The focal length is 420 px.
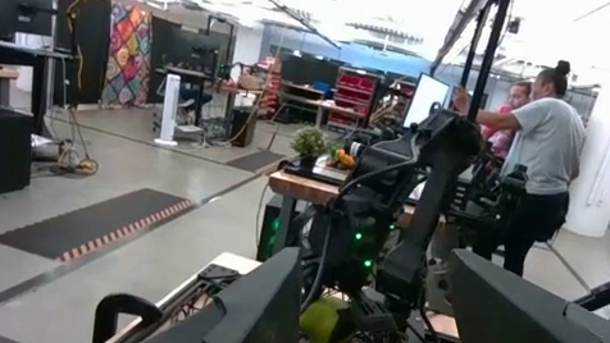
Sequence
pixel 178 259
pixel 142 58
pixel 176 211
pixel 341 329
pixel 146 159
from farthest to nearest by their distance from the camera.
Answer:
1. pixel 142 58
2. pixel 146 159
3. pixel 176 211
4. pixel 178 259
5. pixel 341 329

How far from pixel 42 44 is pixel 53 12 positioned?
0.983 ft

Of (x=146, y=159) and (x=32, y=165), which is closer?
(x=32, y=165)

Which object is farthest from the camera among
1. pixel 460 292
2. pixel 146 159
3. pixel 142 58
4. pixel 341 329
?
pixel 142 58

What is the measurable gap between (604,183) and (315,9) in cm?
422.2

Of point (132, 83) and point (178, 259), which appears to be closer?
point (178, 259)

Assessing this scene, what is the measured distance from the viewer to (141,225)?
3.075 metres

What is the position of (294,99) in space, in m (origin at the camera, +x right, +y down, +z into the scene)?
(-0.134, -1.004, 5.916)

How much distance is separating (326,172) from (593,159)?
13.866 ft

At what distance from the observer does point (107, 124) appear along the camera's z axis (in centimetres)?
568.2

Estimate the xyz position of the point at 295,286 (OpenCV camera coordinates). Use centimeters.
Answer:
(-0.2, 2.5, 9.0)

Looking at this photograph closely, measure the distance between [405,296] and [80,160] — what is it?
408.8 centimetres

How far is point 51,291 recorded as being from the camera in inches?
84.30

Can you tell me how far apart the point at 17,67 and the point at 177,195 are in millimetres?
1687

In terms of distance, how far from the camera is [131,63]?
239.56 inches

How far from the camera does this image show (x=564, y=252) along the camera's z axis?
158.14 inches

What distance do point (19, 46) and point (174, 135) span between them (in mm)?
2046

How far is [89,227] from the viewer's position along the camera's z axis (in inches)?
114.40

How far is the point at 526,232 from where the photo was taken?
2.315 m

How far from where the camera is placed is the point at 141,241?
2.834 meters

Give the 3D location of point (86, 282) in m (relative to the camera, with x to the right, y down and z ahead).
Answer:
(-1.155, 0.593, 2.280)

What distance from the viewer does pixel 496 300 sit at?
0.074 meters

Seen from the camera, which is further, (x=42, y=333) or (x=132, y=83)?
(x=132, y=83)
